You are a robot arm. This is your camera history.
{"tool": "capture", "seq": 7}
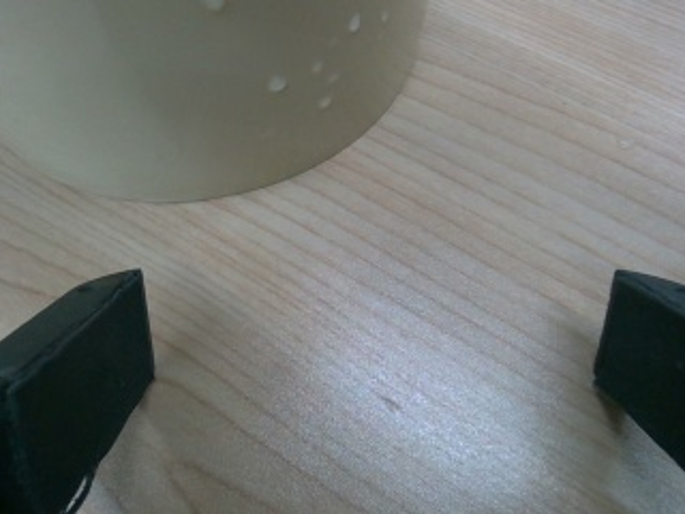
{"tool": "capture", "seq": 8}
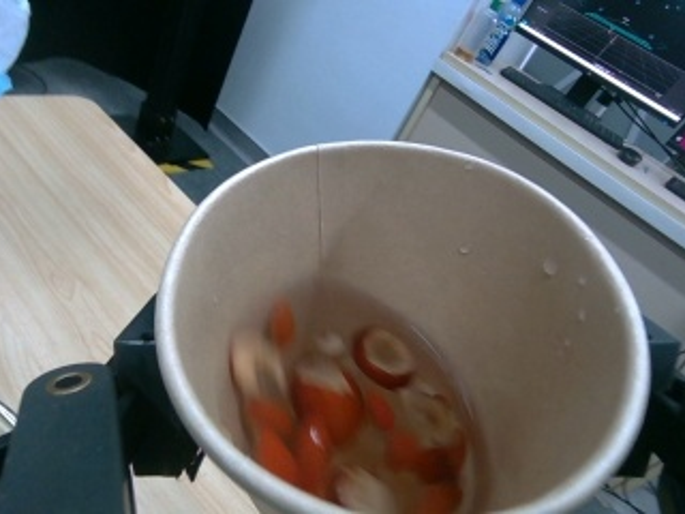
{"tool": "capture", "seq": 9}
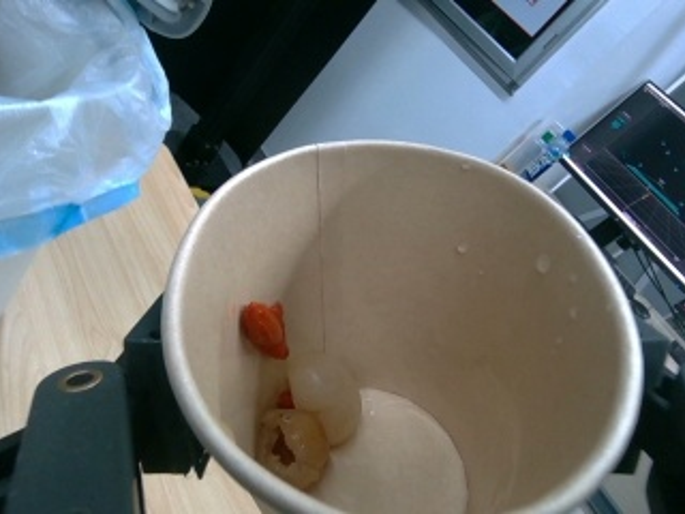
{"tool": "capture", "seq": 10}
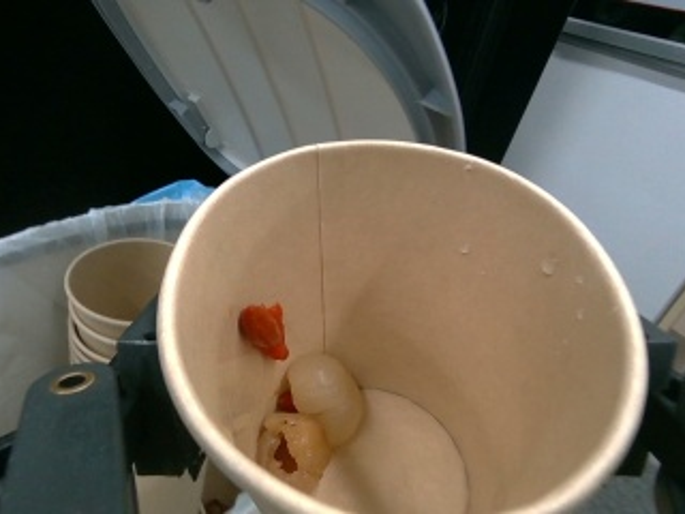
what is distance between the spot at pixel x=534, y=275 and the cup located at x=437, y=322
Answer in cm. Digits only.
4.0

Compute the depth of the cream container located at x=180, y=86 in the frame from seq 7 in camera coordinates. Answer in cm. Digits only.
8.1

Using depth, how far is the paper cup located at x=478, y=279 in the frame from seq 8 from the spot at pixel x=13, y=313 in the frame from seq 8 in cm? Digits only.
38.1

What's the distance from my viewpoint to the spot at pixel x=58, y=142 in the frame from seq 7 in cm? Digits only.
9.5

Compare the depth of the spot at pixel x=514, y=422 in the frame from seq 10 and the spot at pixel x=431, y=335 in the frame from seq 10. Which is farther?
spot at pixel x=431, y=335 in the frame from seq 10

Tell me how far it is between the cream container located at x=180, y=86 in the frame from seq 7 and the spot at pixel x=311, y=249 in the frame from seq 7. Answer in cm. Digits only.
4.6

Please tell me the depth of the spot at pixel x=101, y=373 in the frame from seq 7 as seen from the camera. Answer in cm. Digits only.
6.9

